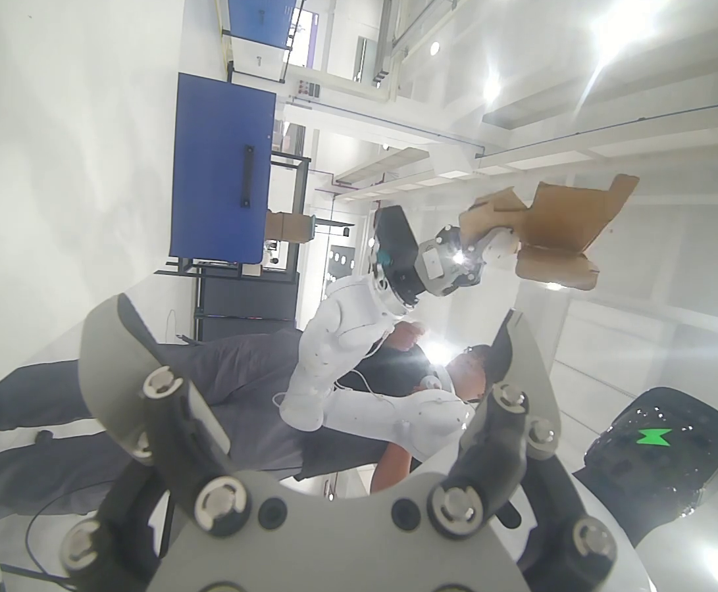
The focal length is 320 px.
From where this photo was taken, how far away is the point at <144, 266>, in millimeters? It's 464 millimeters away.
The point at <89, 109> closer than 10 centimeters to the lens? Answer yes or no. no
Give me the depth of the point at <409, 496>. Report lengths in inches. That's 2.4 inches.
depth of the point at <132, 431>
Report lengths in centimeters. Its depth is about 7.5 centimeters.
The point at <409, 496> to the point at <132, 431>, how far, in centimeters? About 6.9 centimeters, straight-line.
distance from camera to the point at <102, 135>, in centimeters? 29.1 centimeters from the camera.
